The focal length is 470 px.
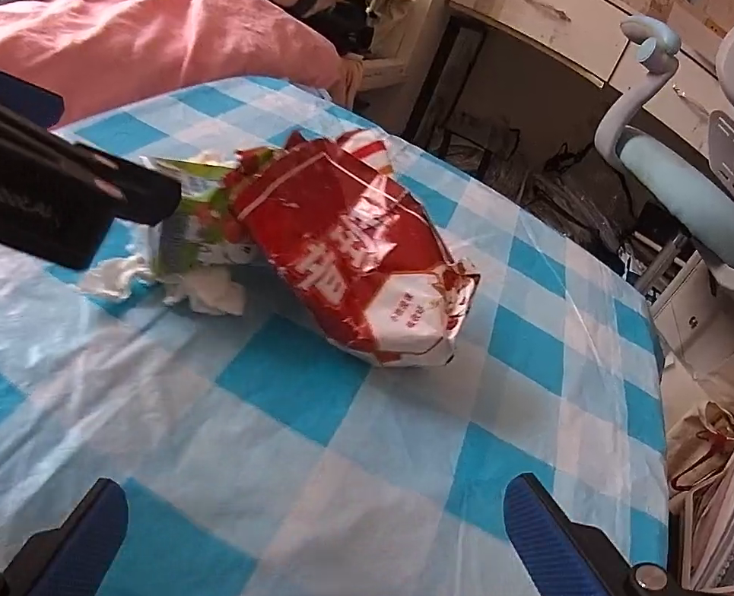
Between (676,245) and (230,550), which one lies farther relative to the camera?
(676,245)

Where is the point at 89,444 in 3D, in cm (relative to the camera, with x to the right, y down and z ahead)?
(-10.0, 5.1, 14.2)

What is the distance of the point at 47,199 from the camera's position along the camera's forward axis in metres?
0.080

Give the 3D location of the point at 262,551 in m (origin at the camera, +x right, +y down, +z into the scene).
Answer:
(-0.034, 0.085, 0.139)

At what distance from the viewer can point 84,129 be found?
0.296 metres

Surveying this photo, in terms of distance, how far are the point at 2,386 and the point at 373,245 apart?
172 mm

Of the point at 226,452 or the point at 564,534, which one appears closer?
the point at 564,534

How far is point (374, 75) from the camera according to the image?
2.847 feet

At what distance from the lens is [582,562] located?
73 mm

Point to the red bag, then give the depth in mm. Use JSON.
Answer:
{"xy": [360, 254], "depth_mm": 210}

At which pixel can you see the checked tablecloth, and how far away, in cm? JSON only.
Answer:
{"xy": [316, 451], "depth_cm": 17.8}

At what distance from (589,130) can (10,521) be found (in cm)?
164.5

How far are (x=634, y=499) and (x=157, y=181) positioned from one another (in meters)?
0.278

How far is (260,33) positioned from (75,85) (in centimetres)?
27.7

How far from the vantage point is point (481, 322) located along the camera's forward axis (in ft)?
0.935

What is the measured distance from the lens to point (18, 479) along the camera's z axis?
119mm

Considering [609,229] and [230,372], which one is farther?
[609,229]

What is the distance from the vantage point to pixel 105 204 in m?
0.087

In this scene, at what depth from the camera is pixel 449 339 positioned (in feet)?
0.665
